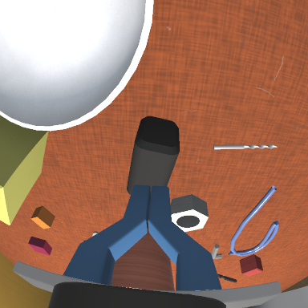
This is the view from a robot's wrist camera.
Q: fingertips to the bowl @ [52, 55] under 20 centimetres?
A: yep
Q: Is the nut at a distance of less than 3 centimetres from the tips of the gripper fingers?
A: nope
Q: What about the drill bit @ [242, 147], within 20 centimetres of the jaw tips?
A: yep
